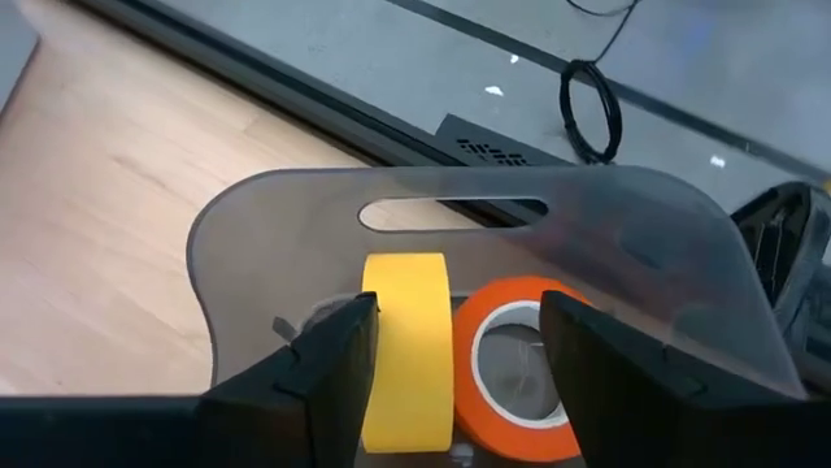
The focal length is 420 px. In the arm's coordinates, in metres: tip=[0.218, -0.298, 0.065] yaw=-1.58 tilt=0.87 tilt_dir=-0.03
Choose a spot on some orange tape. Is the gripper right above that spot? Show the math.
Orange tape: at (521, 371)
Going straight down, the gripper lands at: (455, 317)
Offset right in the image ≈ 0.030 m
Offset up in the image ≈ -0.004 m
Image right, in the arm's axes = (cos(yaw), sin(yaw)) = (cos(-1.58), sin(-1.58)) = (-0.009, -1.000)
Image up, in the arm's axes = (-sin(yaw), cos(yaw)) = (1.000, -0.009)
Move = offset right · image right + offset up · image up = 0.030 · (-0.009, -1.000) + (-0.004) · (1.000, -0.009) = (-0.004, -0.030) m
Target = tip + move = (0.218, -0.298) + (-0.004, -0.030) = (0.214, -0.328) m
Length of the move = √((-0.004)² + (-0.030)²) = 0.030 m
Lined up (within 0.02 m)? 0.030 ≥ 0.02, so no
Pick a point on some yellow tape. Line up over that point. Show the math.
Yellow tape: at (405, 345)
Going straight down, the gripper lands at: (455, 317)
Offset right in the image ≈ -0.014 m
Offset up in the image ≈ -0.008 m
Image right, in the arm's axes = (cos(yaw), sin(yaw)) = (cos(-1.58), sin(-1.58)) = (-0.009, -1.000)
Image up, in the arm's axes = (-sin(yaw), cos(yaw)) = (1.000, -0.009)
Move = offset right · image right + offset up · image up = -0.014 · (-0.009, -1.000) + (-0.008) · (1.000, -0.009) = (-0.008, 0.014) m
Target = tip + move = (0.218, -0.298) + (-0.008, 0.014) = (0.210, -0.284) m
Length of the move = √((-0.008)² + 0.014²) = 0.016 m
Already lined up (within 0.02 m)? 0.016 < 0.02, so yes
